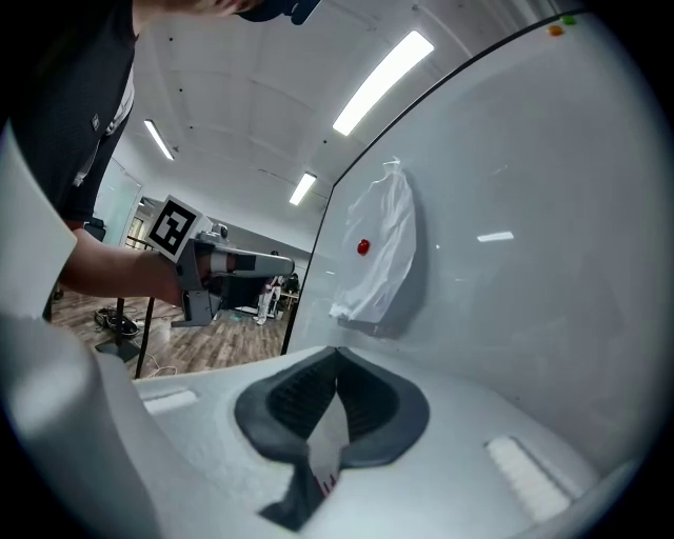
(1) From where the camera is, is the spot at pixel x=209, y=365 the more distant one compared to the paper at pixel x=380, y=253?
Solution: Yes
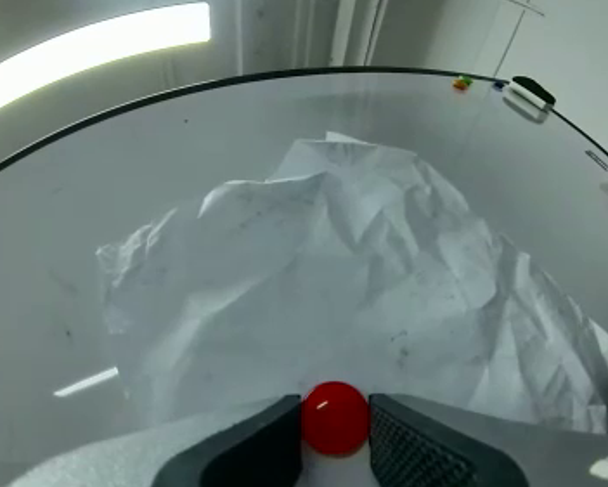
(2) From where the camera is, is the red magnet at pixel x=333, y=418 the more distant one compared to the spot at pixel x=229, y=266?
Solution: No
